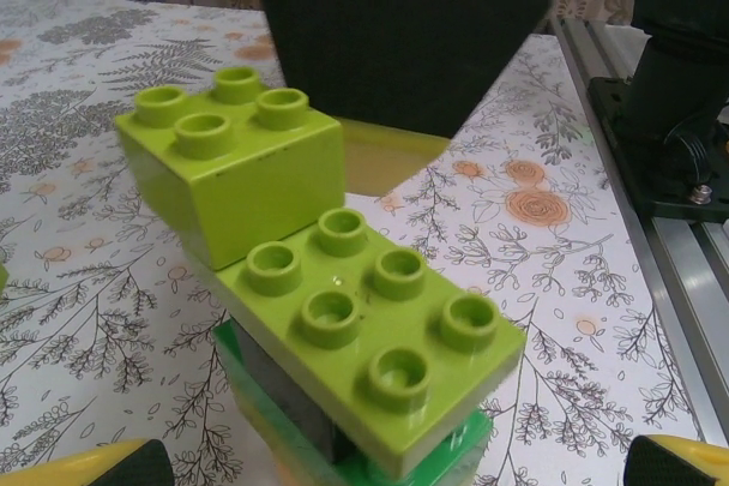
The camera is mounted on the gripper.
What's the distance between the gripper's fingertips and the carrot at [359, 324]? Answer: 1.4in.
